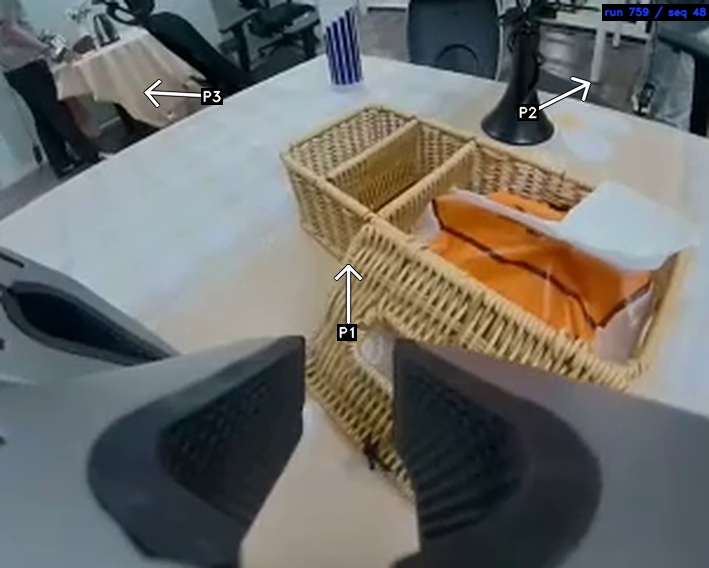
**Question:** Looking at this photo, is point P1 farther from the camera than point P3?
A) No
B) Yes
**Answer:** A

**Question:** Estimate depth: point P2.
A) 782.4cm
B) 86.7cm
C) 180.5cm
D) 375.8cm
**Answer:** C

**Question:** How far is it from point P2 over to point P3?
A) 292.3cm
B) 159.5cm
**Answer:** A

